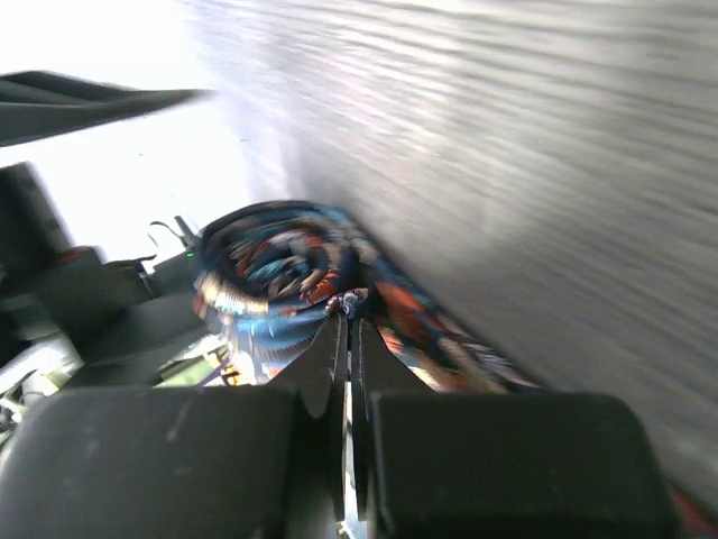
**Question:** Looking at this photo, what's the depth of the roll at (279, 286), in centimetres?
**Answer:** 14.0

**Question:** Need depth of the spot at pixel (54, 340) from the camera. I need it in centimetres.
**Answer:** 18.9

**Question:** What is the depth value of the spot at pixel (429, 246), in centimetres?
**Answer:** 12.3

**Question:** What's the camera depth reading for the spot at pixel (532, 343), in centimetres?
**Answer:** 10.5

**Question:** What's the spatial distance between the roll at (279, 286) and the spot at pixel (399, 335), in centimetres?
**Answer:** 4.2

**Question:** Find the distance between the spot at pixel (344, 130) and the camera. I need it in centimetres.
**Answer:** 13.2

**Question:** How far are the spot at pixel (532, 343) and the spot at pixel (344, 130) from each other, in centimetres?
**Answer:** 8.0

